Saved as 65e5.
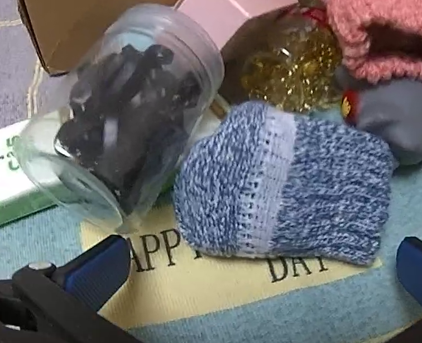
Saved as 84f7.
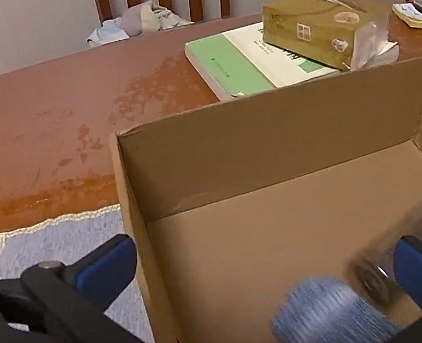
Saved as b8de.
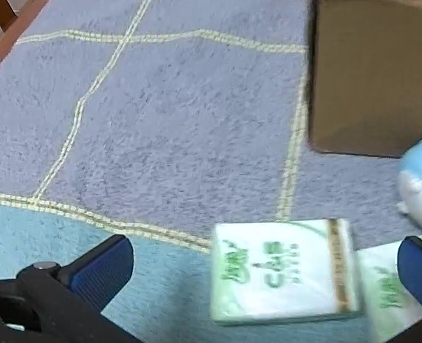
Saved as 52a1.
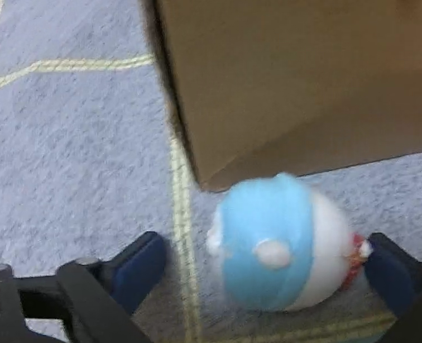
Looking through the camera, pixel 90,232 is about 17.1 centimetres away.
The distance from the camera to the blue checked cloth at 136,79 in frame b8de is 28.4 centimetres.
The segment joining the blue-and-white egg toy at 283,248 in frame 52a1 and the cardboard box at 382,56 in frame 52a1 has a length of 6.3 centimetres.
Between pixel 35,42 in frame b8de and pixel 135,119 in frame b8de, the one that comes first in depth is pixel 135,119 in frame b8de.
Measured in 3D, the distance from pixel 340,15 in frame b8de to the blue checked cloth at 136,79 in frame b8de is 17.0 centimetres.
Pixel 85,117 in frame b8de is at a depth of 27.2 centimetres.
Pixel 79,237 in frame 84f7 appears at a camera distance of 35.4 centimetres.
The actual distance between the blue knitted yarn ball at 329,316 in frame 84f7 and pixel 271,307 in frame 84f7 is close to 6.0 centimetres.
